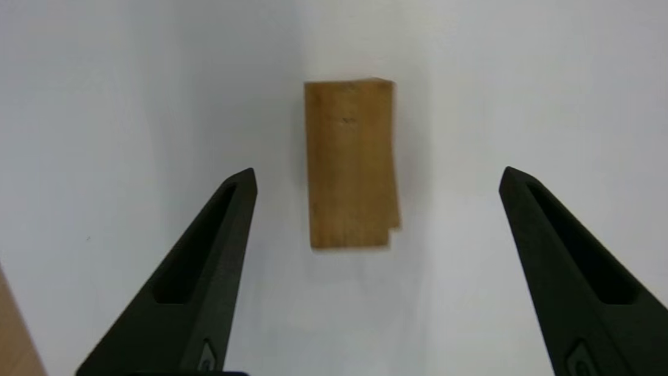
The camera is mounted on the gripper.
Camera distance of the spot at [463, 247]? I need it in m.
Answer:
0.234
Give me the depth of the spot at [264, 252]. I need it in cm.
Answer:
22.5
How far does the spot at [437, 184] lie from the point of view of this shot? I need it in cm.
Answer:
22.3
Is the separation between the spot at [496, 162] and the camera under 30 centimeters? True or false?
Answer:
True.
